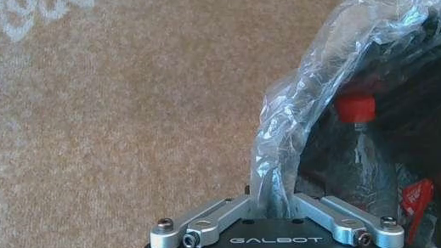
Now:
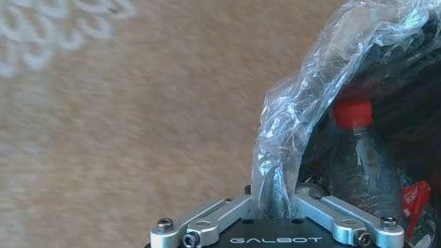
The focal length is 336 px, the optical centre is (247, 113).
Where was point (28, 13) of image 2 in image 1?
out of view
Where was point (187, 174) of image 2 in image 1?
[181, 148]
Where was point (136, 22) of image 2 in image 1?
out of view
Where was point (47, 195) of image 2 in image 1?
[31, 173]
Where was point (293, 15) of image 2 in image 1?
out of view
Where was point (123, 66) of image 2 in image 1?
[110, 35]
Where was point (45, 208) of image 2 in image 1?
[29, 186]
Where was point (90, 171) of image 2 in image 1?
[77, 146]
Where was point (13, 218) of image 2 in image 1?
out of view
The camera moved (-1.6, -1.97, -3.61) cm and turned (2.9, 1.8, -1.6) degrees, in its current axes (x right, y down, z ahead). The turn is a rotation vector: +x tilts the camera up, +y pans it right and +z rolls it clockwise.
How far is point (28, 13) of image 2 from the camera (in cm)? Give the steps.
In image 1: out of view, so can't triangulate
Estimated depth ~ 48.7 cm
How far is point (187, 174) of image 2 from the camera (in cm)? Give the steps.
In image 1: (181, 148)
Lens distortion: small
Corrected for the turn = (181, 148) rotated by (-2.9, -1.8, 1.6) degrees = (168, 164)
Shift in x = 168 - 187 = -19 px
Pixels from centre = 168 - 247 = -79 px
Depth = (focal length * move right - pixels from centre * move ahead) / shift = (336 * (-1.6) - (-79) * (-3.61)) / (-19) = (-537.6 - 285.19) / (-19) = -822.79 / (-19) = 43.3 cm
